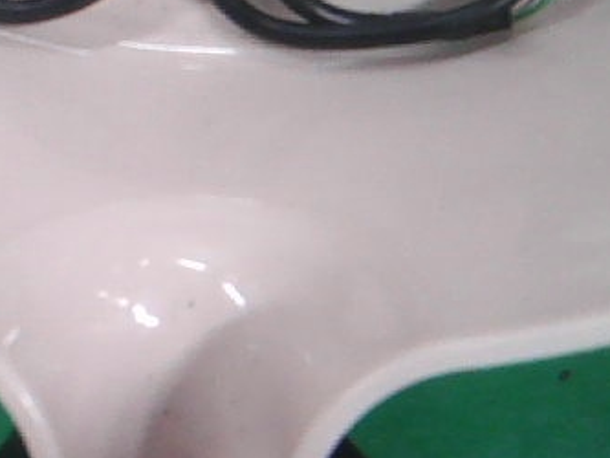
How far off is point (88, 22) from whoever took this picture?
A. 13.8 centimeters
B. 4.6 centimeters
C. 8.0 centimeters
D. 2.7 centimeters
A

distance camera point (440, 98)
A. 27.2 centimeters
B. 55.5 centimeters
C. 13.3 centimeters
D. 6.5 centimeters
C

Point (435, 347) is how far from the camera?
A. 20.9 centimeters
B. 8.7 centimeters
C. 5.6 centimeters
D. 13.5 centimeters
B

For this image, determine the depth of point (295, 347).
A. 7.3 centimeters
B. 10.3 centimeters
B

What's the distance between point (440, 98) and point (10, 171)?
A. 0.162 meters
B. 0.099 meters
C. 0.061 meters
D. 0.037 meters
C

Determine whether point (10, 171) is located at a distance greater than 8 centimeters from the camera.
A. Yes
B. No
A

